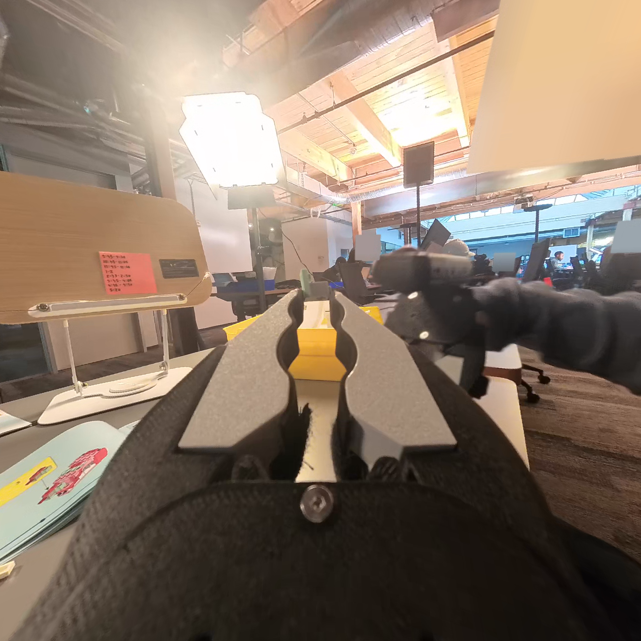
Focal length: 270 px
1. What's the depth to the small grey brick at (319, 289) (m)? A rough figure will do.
Depth: 0.14 meters.
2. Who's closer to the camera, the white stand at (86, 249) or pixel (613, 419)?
The white stand at (86, 249) is nearer the lens.
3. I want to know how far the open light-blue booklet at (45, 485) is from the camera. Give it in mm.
Depth: 242 millimeters.
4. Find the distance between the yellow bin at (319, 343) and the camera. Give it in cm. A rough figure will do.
That's 47 centimeters.
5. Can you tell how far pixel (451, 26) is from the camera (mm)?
Somewhere near 1895 millimeters.
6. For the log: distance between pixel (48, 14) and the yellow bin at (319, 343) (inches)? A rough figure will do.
approx 137 inches
